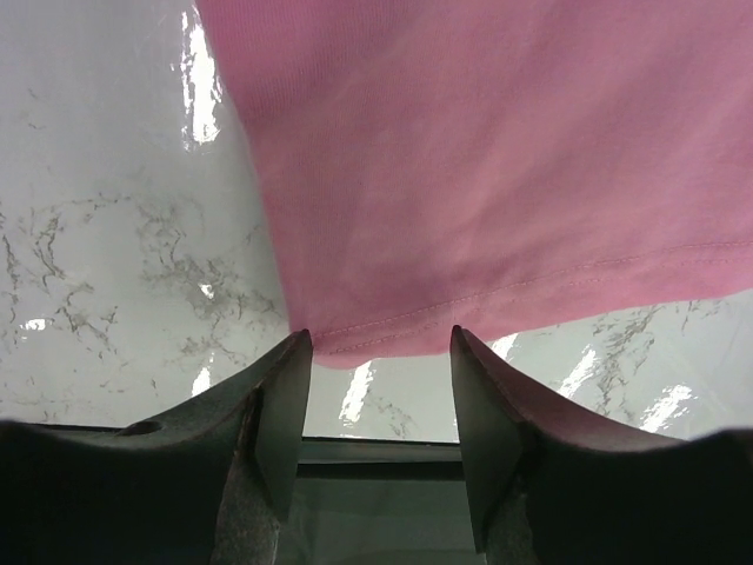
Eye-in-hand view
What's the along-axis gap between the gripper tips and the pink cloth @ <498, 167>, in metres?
0.03
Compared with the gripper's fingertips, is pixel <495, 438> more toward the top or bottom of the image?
bottom
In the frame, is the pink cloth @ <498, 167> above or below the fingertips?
above
